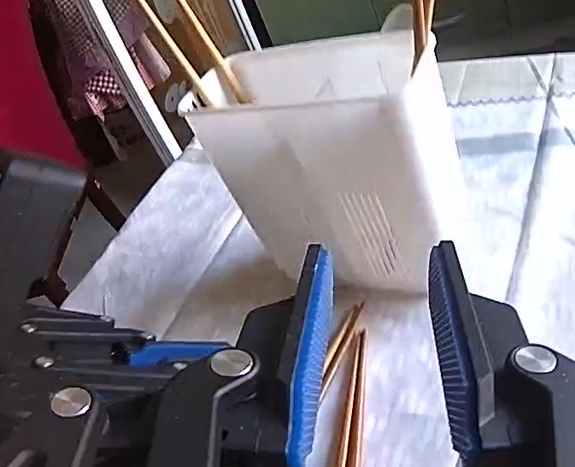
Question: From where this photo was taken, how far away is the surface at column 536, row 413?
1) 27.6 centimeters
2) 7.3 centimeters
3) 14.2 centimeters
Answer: 2

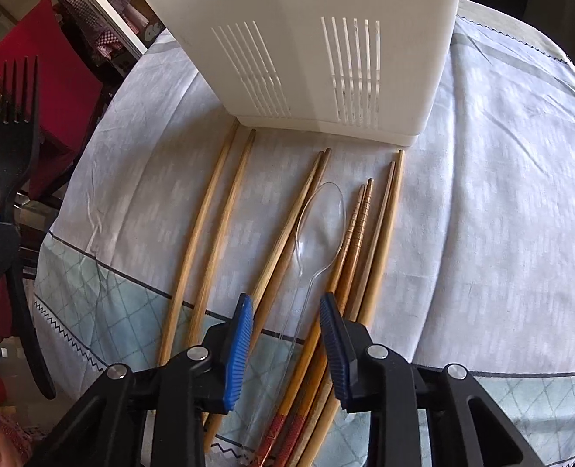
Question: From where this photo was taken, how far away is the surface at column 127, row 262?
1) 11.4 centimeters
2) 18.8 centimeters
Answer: 2

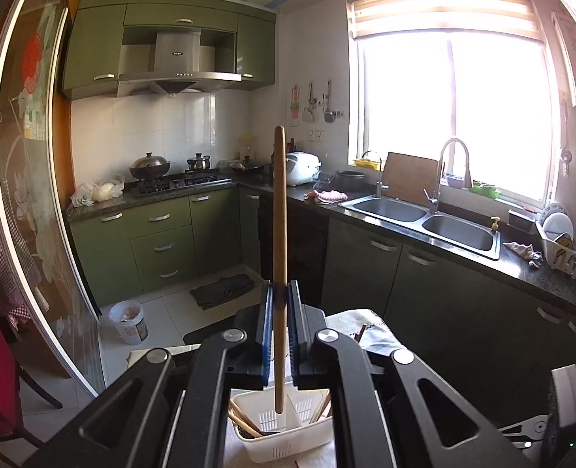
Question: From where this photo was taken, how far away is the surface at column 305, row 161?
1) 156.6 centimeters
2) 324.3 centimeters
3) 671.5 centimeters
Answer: 1

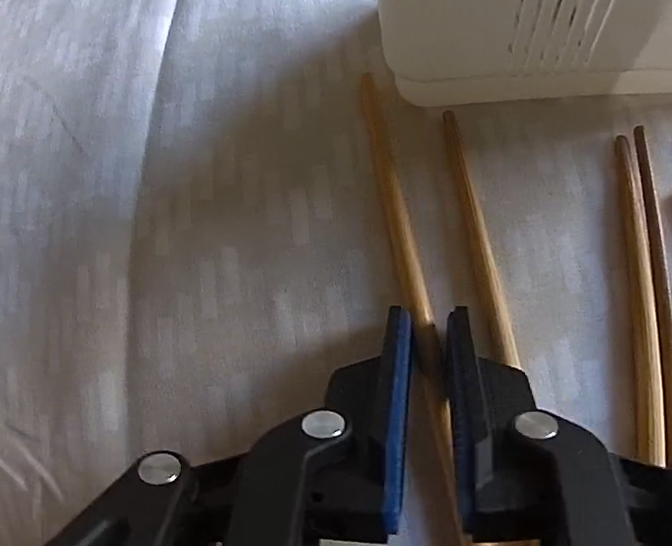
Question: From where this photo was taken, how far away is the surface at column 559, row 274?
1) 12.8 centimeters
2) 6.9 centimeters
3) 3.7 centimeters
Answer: 1

